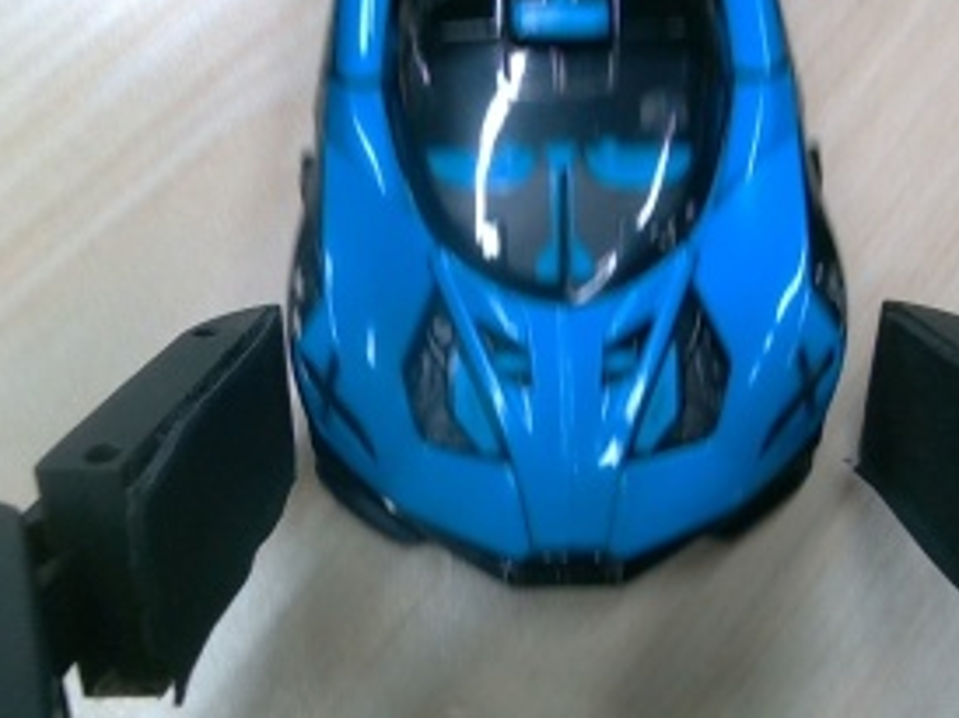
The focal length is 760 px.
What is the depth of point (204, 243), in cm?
12.0
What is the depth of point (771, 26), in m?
0.089
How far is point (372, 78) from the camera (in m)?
0.088
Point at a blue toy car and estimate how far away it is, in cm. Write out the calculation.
Pixel: (568, 295)
Endpoints: (302, 229), (827, 229)
Span in pixels = 827 - 302 = 525 px
True span ~ 5.8 cm
Distance from the camera = focal length * true span / span in pixels = 760 * 5.8 / 525 = 8.4 cm
